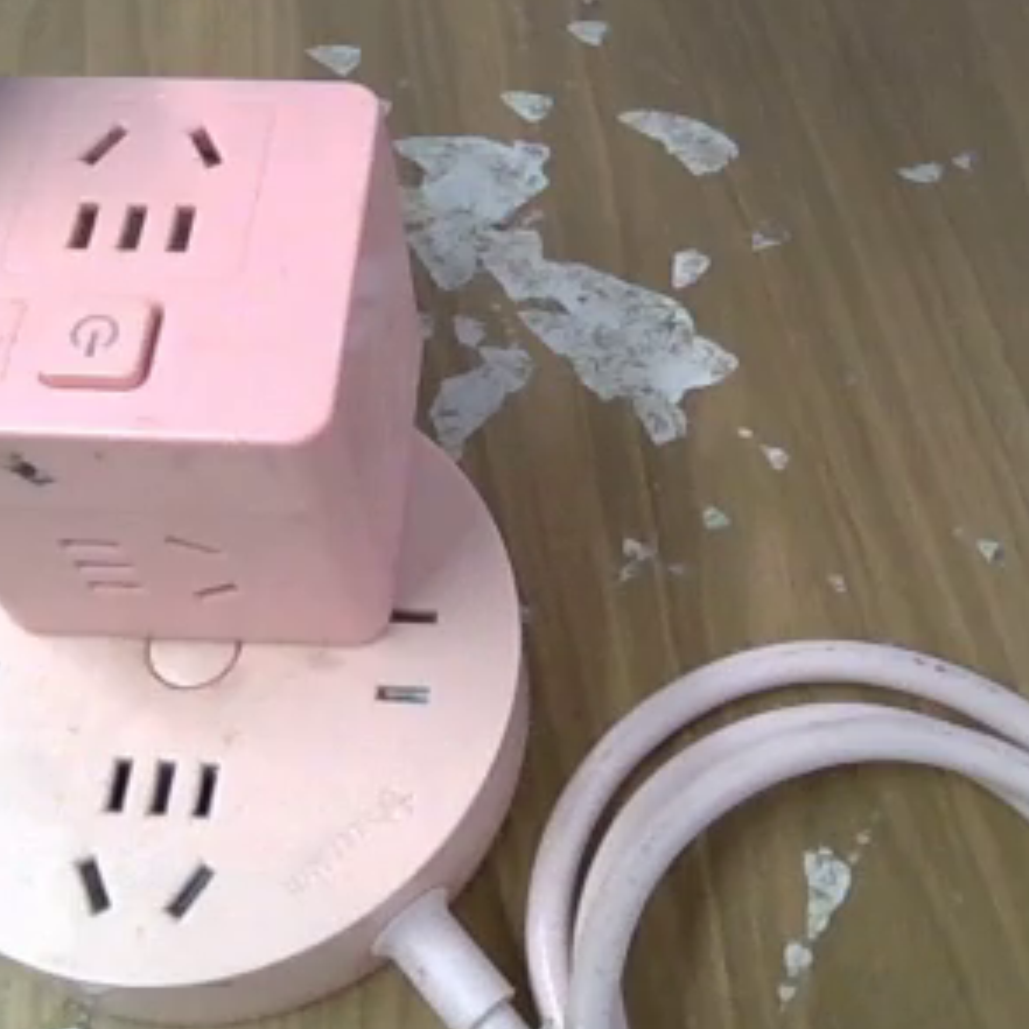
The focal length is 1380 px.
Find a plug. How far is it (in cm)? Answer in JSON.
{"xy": [141, 362], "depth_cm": 16.1}
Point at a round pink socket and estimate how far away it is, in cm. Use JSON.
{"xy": [180, 827], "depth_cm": 19.3}
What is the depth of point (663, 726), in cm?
22.6
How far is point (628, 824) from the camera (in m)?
0.212
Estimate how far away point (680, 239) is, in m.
0.286
